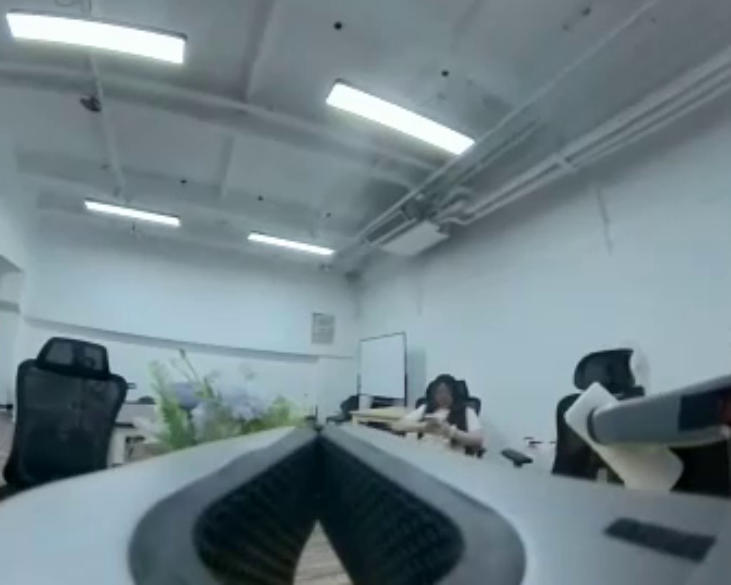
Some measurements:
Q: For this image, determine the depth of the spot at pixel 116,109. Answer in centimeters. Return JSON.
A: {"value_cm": 240.0}
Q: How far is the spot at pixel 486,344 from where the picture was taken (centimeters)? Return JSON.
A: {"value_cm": 353.5}
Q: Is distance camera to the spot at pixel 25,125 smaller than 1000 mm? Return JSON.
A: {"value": false}
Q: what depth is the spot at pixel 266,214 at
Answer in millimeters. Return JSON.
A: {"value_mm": 4219}
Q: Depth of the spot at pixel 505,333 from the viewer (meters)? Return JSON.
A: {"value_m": 3.334}
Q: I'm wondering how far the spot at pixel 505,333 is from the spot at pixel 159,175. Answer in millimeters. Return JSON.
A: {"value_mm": 4465}
